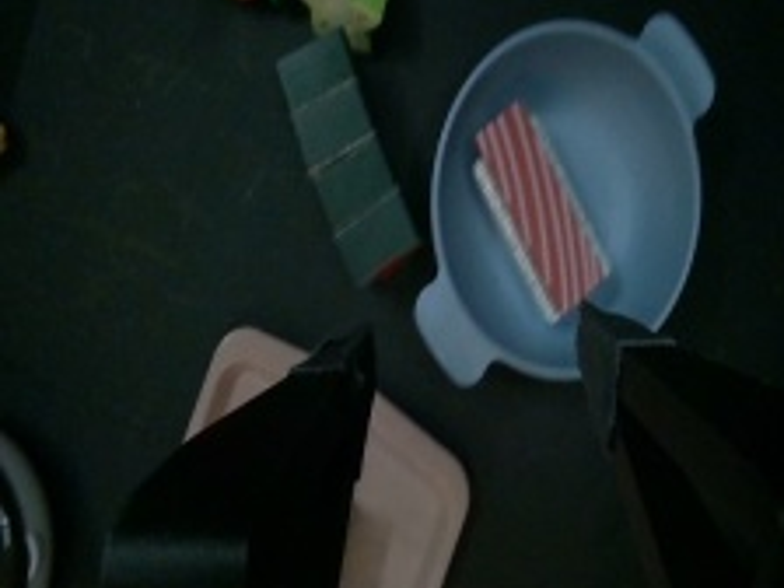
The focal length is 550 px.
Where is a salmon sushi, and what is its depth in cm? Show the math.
Pixel: (540, 204)
Edge pixels: (502, 228), (571, 193)
Apparent size = √((571 − 502)² + (228 − 193)²) = 77 px
Physical size ≈ 3.5 cm
Depth = focal length × physical size ÷ apparent size = 550 × 3.5 ÷ 77 = 25.0 cm
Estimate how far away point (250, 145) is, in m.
0.301
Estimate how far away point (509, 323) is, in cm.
26.7
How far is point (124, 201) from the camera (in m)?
0.303
